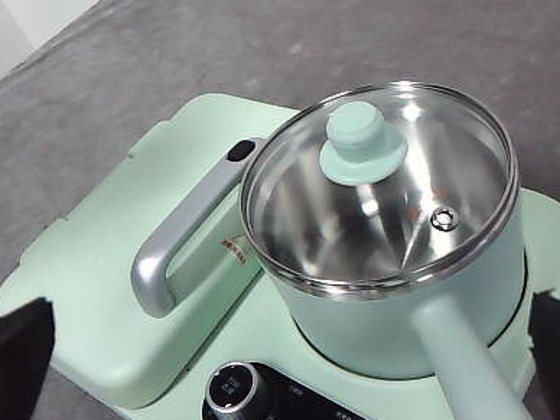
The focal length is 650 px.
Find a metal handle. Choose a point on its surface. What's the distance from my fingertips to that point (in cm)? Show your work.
Where the fingertips would meet: pixel (296, 317), depth ≈ 12.3 cm
Metal handle: pixel (156, 253), depth ≈ 40.5 cm
Forward = object depth - fingertip depth = 40.5 - 12.3 = 28.2 cm
Right of the fingertips ≈ -8.5 cm
Down from the fingertips ≈ 2.8 cm
Distance = √(forward² + right² + down²) = √(28.2² + (-8.5)² + 2.8²) = 29.6 cm
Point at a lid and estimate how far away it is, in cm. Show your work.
Pixel: (384, 188)
Edges: (246, 229), (512, 150)
Size in the image = √((512 - 246)² + (229 - 150)²) = 277 px
Real size ≈ 15.0 cm
Distance = focal length · real size / size in the image = 650 · 15.0 / 277 = 35.2 cm
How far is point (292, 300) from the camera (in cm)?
36.0
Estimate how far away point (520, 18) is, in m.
0.669
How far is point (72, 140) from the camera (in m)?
0.760
